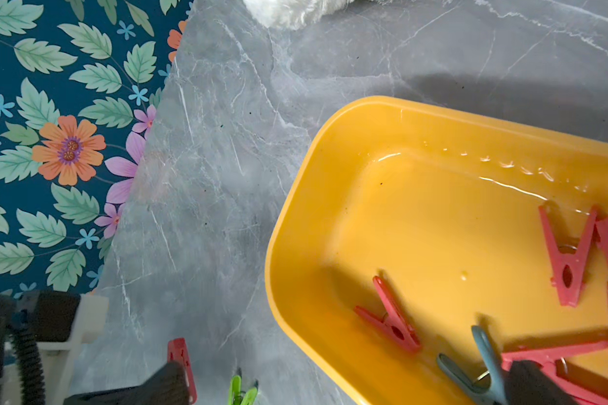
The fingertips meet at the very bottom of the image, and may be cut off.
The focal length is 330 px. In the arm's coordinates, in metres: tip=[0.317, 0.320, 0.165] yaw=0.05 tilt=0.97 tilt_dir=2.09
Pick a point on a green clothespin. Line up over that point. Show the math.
Green clothespin: pixel (241, 401)
Going straight down, the gripper lands at: (466, 350)
Error right in the picture ≈ -0.209 m
Error up in the picture ≈ -0.049 m
Picture right, in the arm's axes = (cos(yaw), sin(yaw)) = (cos(0.05), sin(0.05)) = (0.999, 0.050)
Picture up, in the arm's axes = (-sin(yaw), cos(yaw)) = (-0.050, 0.999)
Move = error right * picture right + error up * picture up = -0.209 * (0.999, 0.050) + (-0.049) * (-0.050, 0.999) = (-0.206, -0.059) m
Target = tip + move = (0.317, 0.320) + (-0.206, -0.059) = (0.111, 0.261) m
Length of the move = sqrt((-0.206)^2 + (-0.059)^2) = 0.214 m
Lined up already (within 0.02 m)? 0.214 >= 0.02, so no
